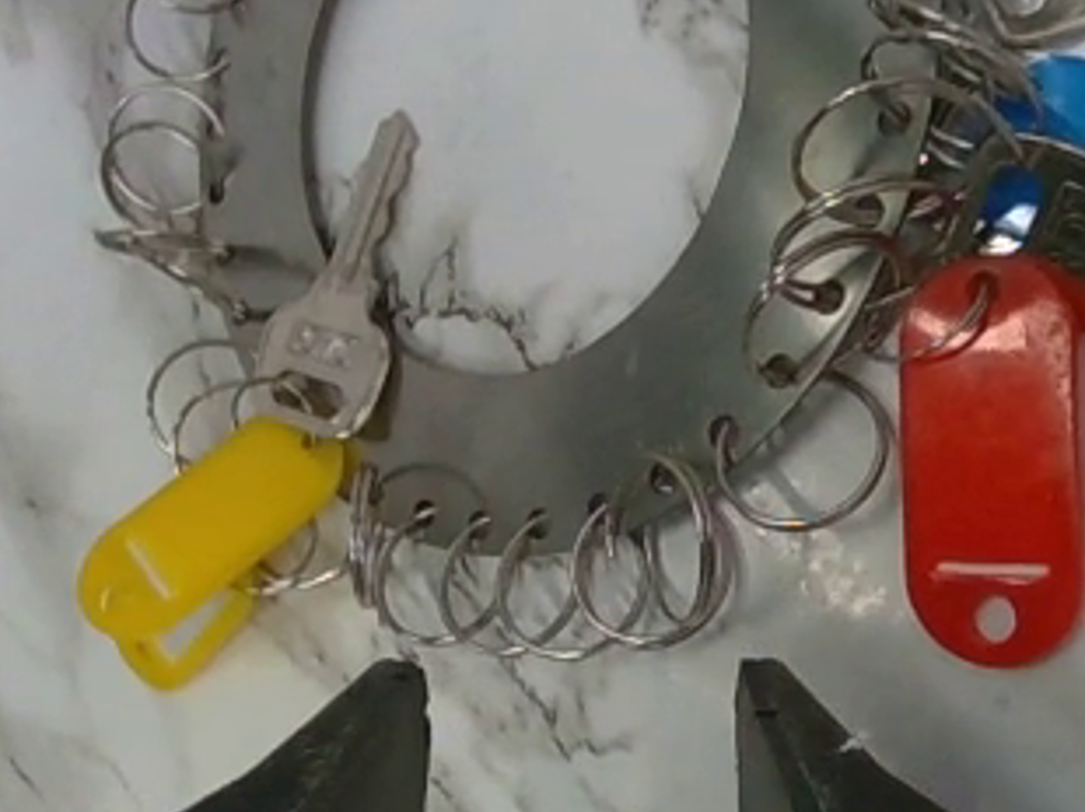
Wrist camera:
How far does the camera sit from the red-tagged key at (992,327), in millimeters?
It's about 162 mm away.

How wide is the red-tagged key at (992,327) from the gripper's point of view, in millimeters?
21 mm wide.

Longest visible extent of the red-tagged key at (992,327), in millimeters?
48 mm end to end.

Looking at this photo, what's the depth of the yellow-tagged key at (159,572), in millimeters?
The yellow-tagged key at (159,572) sits about 216 mm away.

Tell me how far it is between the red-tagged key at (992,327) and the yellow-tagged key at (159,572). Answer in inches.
That's roughly 5.2 in.

